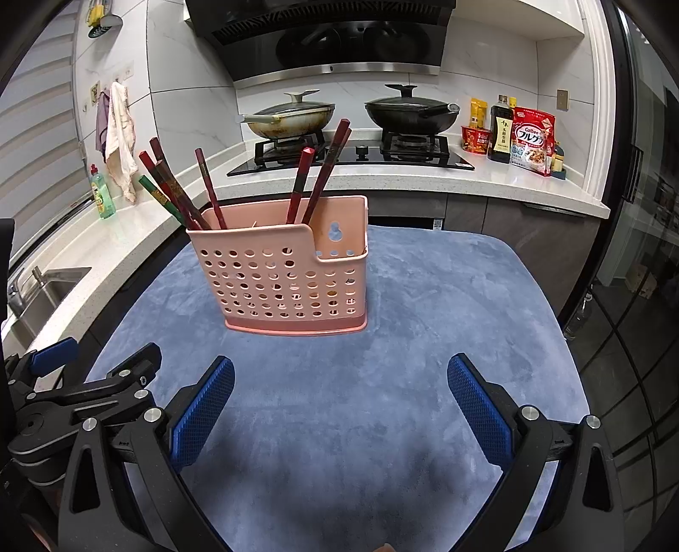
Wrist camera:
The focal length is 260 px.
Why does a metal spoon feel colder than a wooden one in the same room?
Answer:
Metal conducts heat away from your hand faster than wood does.
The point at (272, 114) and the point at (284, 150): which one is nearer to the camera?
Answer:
point at (272, 114)
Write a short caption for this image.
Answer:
A chopstick basket waits on a kitchen table in front of a gripper.
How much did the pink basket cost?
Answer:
Can't tell from the photo
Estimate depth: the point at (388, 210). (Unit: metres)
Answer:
0.668
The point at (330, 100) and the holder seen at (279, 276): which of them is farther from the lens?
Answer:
point at (330, 100)
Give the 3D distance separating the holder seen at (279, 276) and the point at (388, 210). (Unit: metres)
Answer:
0.488
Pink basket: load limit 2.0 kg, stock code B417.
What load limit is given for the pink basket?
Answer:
2.0 kg
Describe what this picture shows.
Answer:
A two-jawed gripper with blue pads faces a pink perforated basket of chopsticks on a blue-grey table, with a kitchen counter, a stove and two lidded pans behind it.
